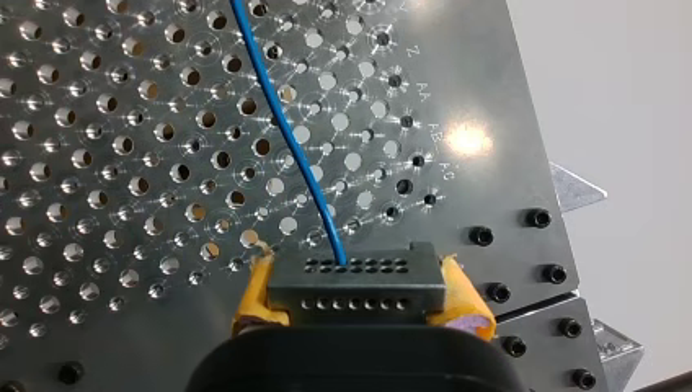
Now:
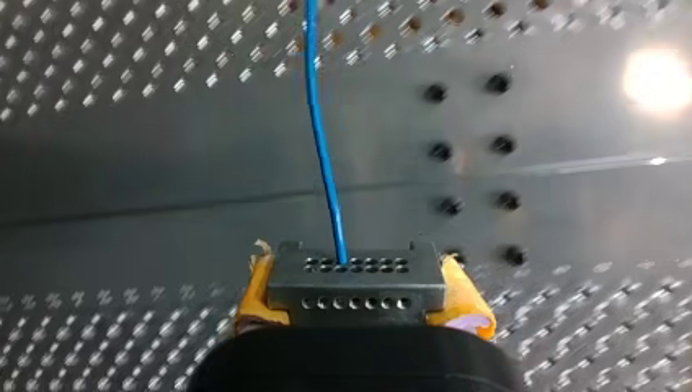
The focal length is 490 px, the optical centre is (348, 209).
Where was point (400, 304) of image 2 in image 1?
moved
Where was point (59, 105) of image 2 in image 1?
out of view
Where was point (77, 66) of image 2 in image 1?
out of view
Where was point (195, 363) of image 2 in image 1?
out of view
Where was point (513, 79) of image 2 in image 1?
[82, 367]
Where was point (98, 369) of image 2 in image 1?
out of view
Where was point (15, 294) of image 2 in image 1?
out of view
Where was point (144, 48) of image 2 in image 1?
out of view
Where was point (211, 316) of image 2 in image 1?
out of view
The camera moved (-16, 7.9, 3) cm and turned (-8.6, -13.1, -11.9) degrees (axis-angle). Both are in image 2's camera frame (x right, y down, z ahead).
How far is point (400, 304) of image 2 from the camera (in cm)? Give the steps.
Same point in image 1: it moved, so can't triangulate
Depth by eye ~ 11.2 cm
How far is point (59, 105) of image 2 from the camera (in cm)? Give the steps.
Same point in image 1: out of view, so can't triangulate
Depth by eye ~ 29.3 cm
